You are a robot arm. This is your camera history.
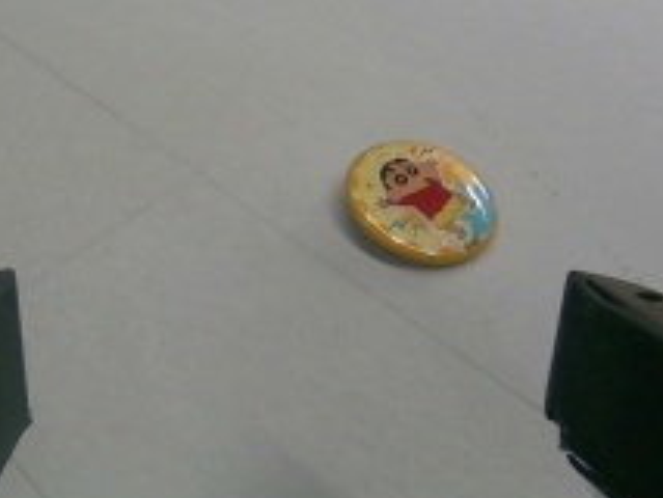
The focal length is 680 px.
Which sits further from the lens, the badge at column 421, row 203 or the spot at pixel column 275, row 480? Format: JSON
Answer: {"answer": "badge at column 421, row 203"}
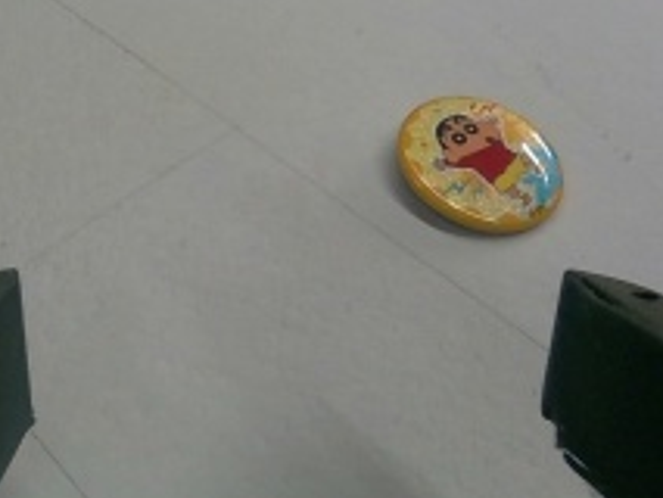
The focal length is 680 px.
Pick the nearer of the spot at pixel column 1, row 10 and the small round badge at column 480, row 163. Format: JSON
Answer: {"answer": "small round badge at column 480, row 163"}
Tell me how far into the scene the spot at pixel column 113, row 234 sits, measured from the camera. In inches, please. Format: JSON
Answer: {"answer_in": 6.4}
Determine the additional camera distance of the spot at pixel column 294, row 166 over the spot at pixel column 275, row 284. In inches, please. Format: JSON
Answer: {"answer_in": 1.0}
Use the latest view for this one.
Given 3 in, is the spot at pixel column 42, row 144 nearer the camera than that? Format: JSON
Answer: {"answer": false}
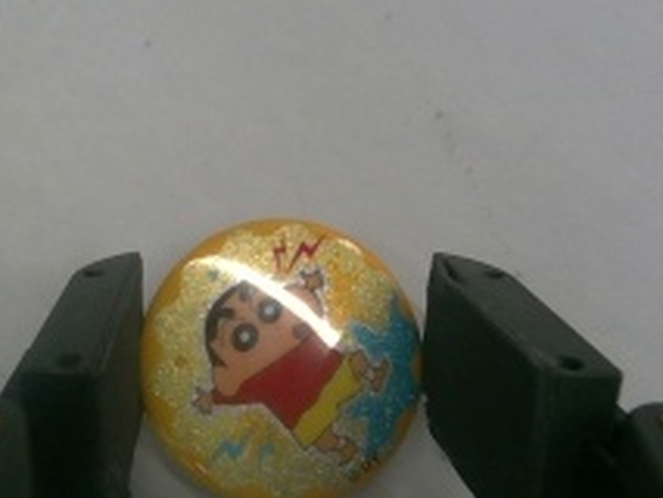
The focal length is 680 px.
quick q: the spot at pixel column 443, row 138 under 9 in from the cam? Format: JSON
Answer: {"answer": true}
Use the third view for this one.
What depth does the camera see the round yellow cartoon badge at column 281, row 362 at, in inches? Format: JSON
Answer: {"answer_in": 3.4}
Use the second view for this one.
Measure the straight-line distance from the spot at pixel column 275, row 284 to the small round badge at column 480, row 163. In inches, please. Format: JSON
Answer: {"answer_in": 2.5}
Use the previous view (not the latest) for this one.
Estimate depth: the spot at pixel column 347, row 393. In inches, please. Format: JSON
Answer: {"answer_in": 5.7}
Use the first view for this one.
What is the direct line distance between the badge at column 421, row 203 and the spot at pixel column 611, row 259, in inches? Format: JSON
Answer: {"answer_in": 2.2}
